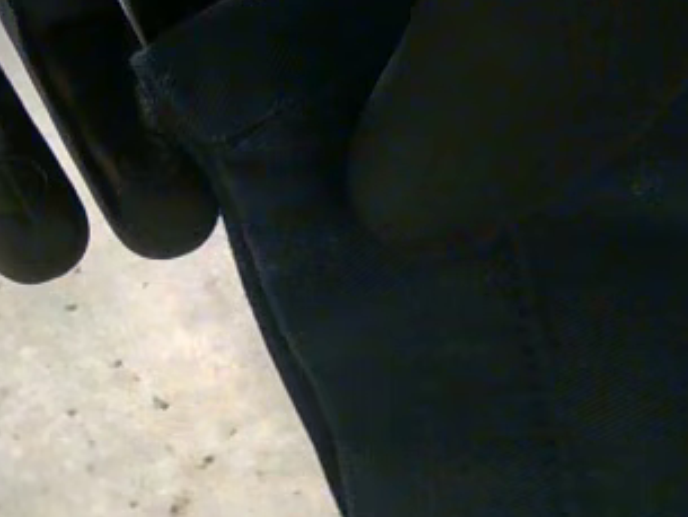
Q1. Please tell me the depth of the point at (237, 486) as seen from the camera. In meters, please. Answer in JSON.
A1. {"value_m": 0.618}

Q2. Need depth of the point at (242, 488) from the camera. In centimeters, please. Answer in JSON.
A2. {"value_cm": 61.8}

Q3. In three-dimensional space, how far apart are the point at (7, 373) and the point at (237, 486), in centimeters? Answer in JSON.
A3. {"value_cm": 22.2}

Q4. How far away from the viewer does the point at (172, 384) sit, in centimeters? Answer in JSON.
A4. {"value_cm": 67.8}

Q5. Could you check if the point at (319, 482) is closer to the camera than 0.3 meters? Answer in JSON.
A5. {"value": false}

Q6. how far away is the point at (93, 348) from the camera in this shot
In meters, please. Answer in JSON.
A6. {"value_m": 0.705}

